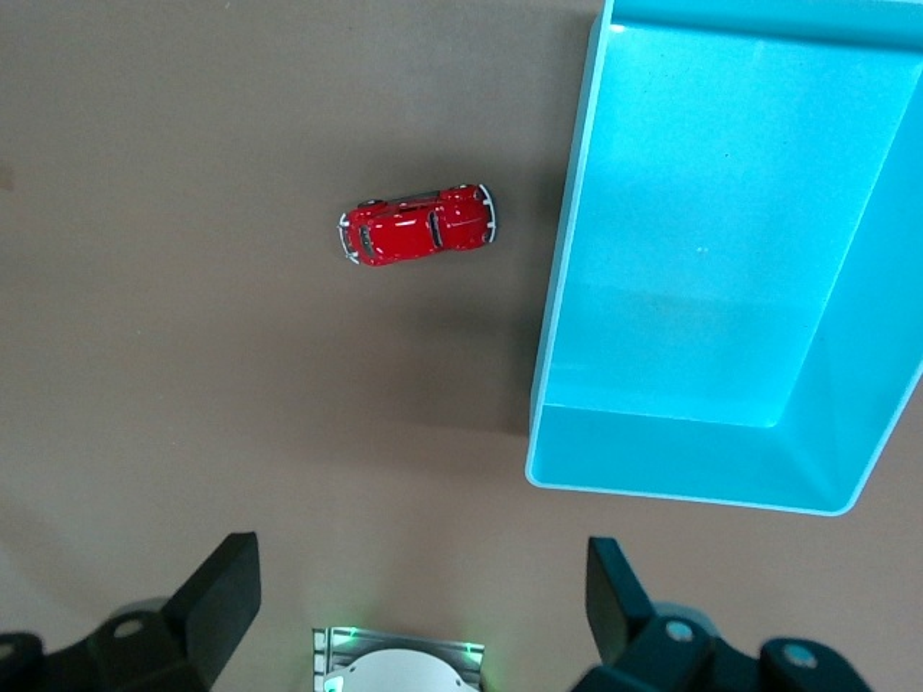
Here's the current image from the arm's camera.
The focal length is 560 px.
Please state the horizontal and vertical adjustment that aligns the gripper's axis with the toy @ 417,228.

Left 2.1 cm, up 11.7 cm.

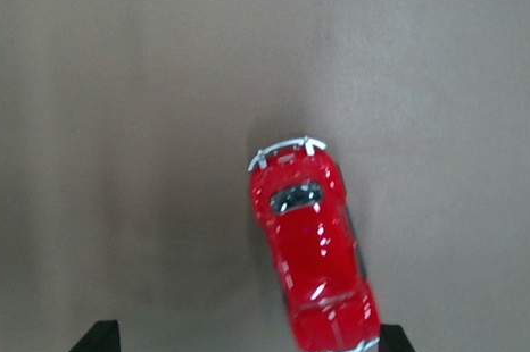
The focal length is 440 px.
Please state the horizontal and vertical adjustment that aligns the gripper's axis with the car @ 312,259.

Right 2.5 cm, up 1.6 cm.

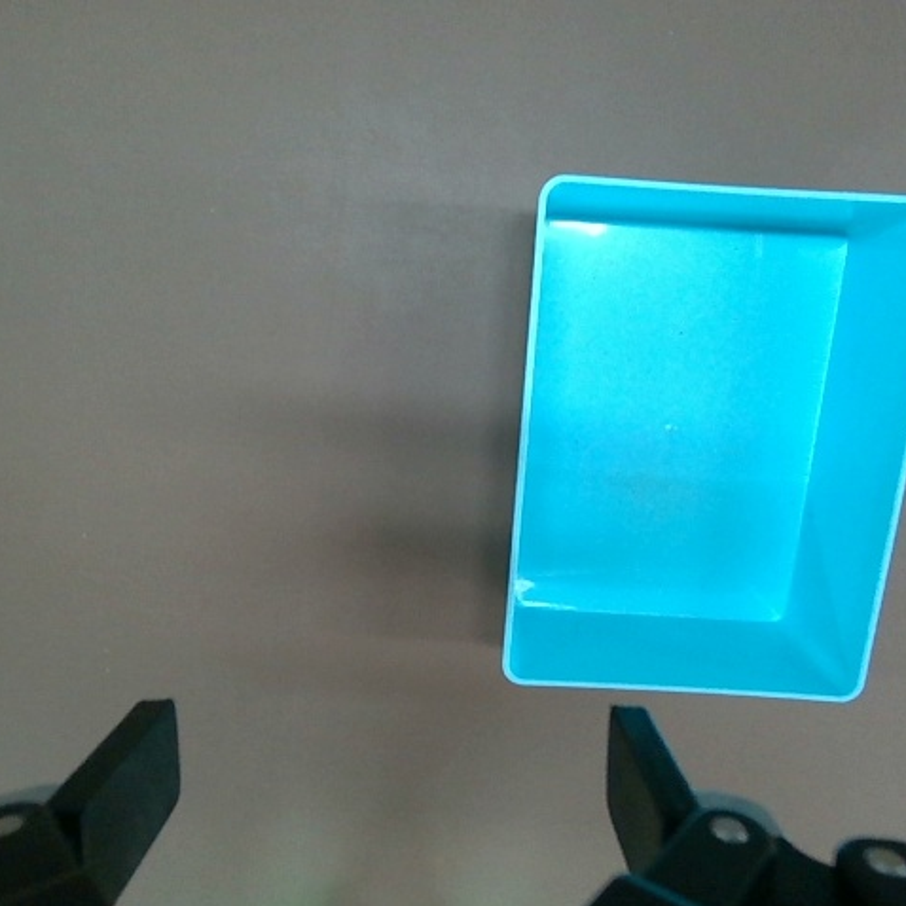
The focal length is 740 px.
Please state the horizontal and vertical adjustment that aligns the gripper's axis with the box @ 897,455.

Right 29.9 cm, up 2.6 cm.

